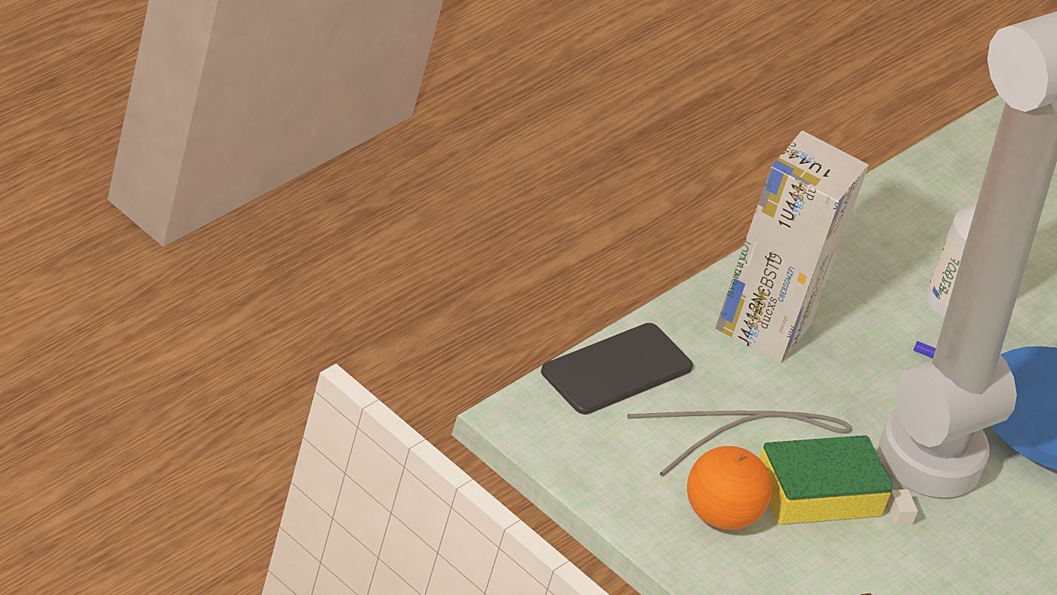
The distance separating the sponge at pixel (825, 479) and the box at pixel (791, 245) is roughly 0.2 m.
In reality, the box at pixel (791, 245) is 0.1 m wide.
Lengthwise, the sponge at pixel (825, 479) comes in at around 0.1 m.
